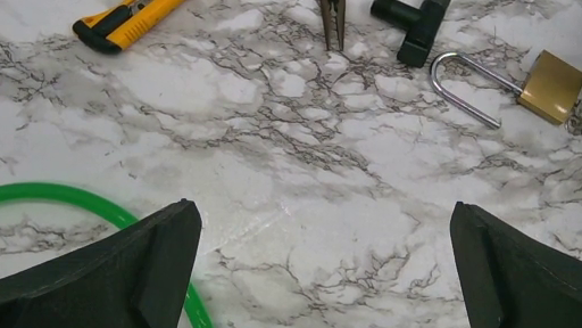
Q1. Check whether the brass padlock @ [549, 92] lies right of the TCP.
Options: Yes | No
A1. Yes

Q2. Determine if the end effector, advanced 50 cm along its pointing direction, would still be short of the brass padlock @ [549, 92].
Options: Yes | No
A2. No

